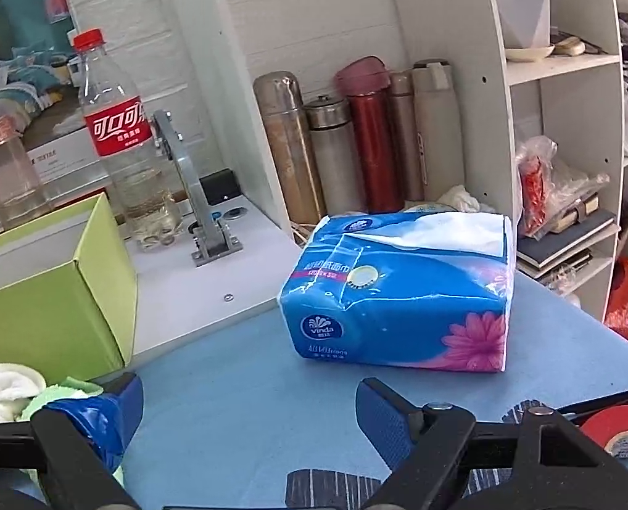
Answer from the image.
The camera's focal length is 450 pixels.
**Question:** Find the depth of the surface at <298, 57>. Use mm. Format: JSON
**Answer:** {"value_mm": 599}

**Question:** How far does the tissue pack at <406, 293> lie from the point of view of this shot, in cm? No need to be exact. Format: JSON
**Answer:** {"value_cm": 25}

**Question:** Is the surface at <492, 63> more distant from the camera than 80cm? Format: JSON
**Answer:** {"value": false}

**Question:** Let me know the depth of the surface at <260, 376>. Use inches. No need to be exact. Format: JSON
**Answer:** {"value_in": 11}

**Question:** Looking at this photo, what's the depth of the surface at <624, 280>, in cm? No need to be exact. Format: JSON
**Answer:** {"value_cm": 89}

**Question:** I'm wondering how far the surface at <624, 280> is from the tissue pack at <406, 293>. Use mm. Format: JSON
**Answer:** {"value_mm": 940}

